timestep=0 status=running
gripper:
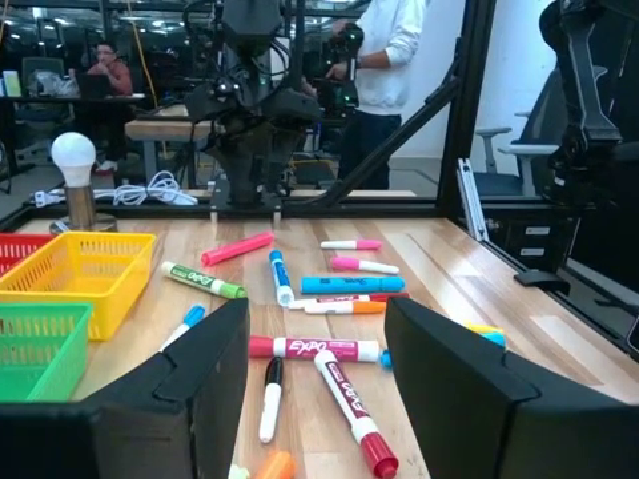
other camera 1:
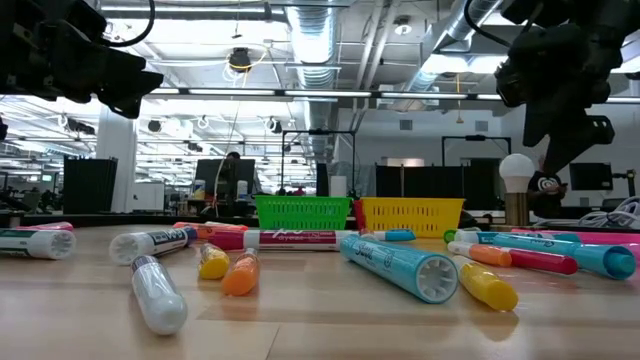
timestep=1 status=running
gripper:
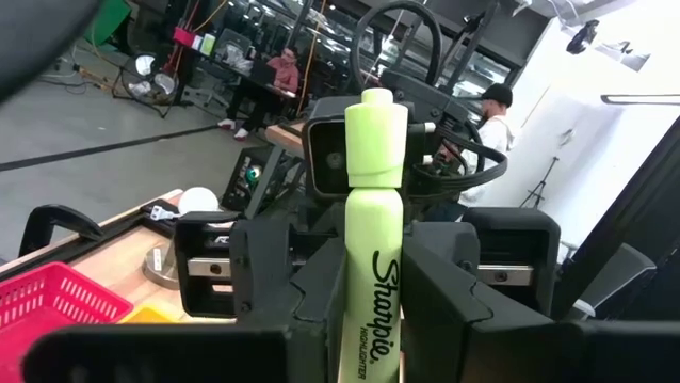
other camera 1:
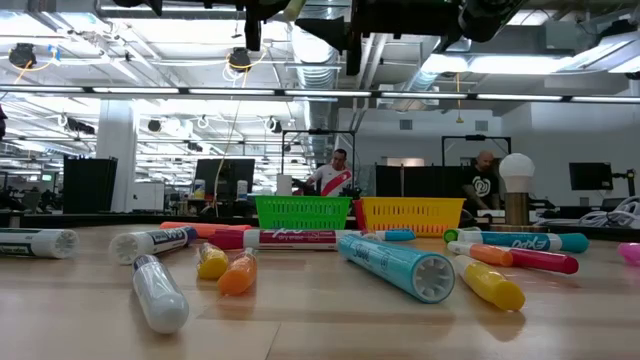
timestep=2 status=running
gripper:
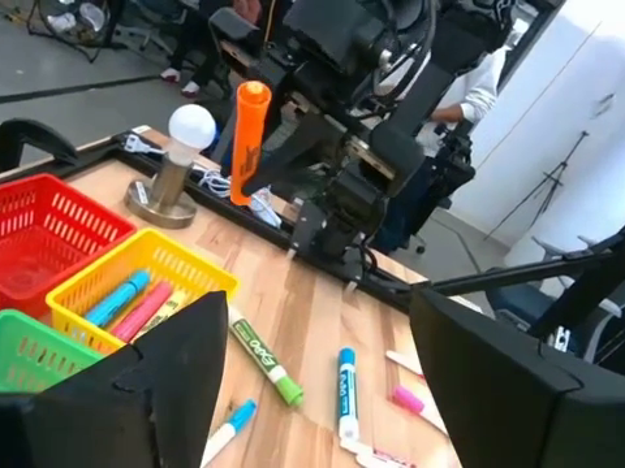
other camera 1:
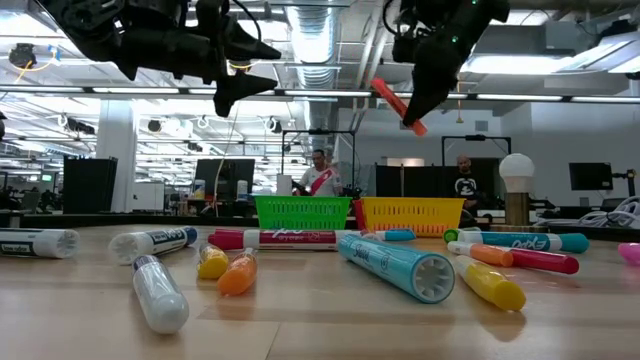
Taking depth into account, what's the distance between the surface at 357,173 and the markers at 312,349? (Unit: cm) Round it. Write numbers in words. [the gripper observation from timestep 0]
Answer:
forty-three centimetres
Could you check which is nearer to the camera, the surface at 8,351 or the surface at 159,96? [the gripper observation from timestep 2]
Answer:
the surface at 8,351
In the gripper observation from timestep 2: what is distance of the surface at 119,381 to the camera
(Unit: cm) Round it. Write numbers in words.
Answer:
six centimetres
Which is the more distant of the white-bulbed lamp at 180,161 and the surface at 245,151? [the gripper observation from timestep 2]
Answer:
the white-bulbed lamp at 180,161
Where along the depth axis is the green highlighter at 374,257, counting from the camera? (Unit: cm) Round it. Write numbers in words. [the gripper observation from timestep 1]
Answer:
nine centimetres
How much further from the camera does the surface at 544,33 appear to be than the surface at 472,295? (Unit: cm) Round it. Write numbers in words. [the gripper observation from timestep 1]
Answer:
three hundred ninety-seven centimetres
